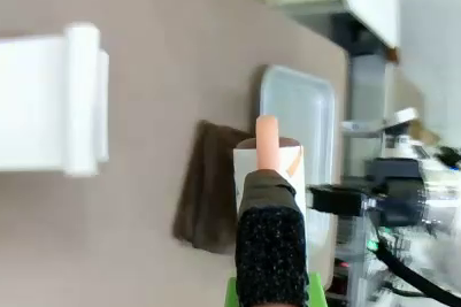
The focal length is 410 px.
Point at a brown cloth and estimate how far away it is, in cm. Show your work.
Position in the image: (206, 208)
Opposite edges: (200, 249), (228, 128)
Size in the image = sqrt((228 - 200)**2 + (249 - 128)**2) = 124 px
Real size ~ 17.3 cm
Depth = focal length * real size / size in the image = 410 * 17.3 / 124 = 57.2 cm
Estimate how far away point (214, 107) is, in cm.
55.6
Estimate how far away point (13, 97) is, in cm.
27.6
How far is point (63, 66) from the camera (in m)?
0.272
